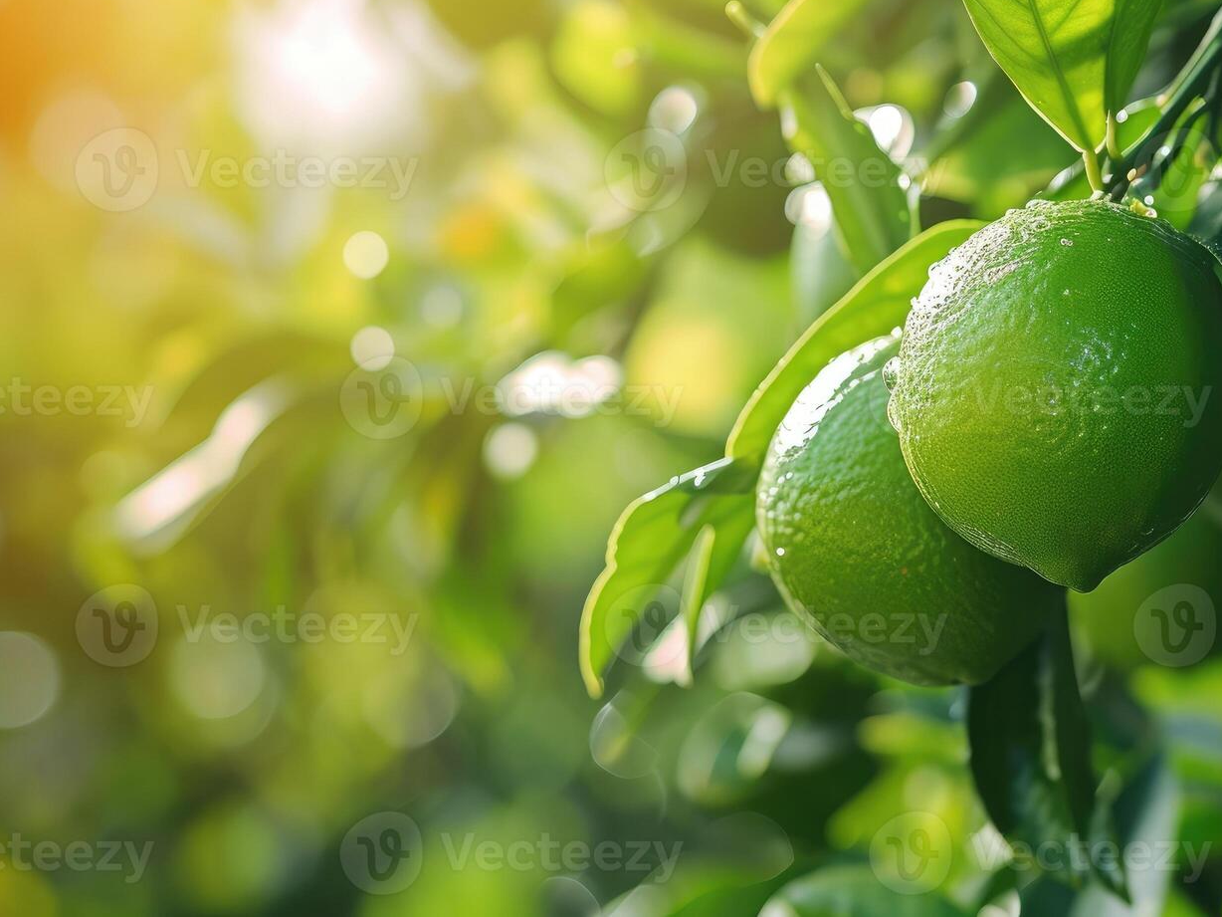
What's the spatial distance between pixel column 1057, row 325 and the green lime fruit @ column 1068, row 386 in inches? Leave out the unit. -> 0.4
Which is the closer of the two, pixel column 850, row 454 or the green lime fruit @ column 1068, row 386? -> green lime fruit @ column 1068, row 386
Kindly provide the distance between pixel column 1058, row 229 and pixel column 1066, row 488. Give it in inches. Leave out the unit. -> 1.7
